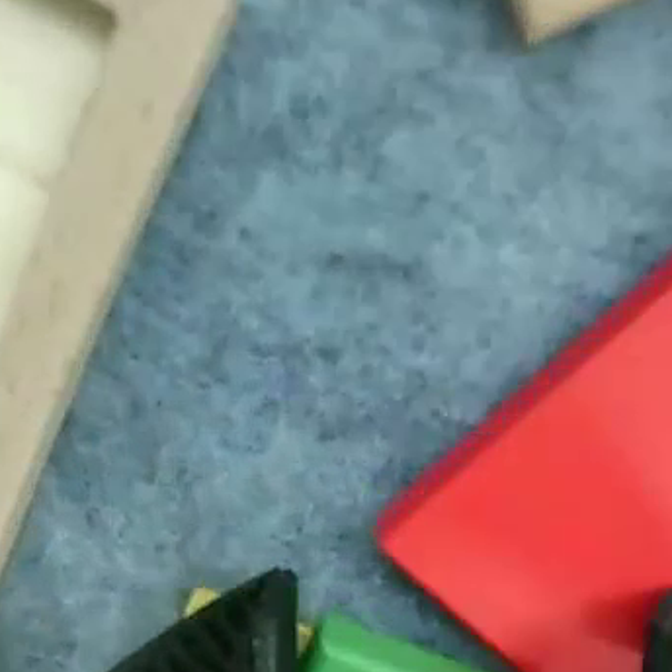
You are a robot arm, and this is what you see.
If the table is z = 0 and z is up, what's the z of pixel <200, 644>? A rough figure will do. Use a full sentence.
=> Relative to the table, the height of pixel <200, 644> is 22mm.
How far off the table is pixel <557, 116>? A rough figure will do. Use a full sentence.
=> Measured up from the table, pixel <557, 116> is at 0mm.
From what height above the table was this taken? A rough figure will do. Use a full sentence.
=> The lens's height over the table is 109mm.
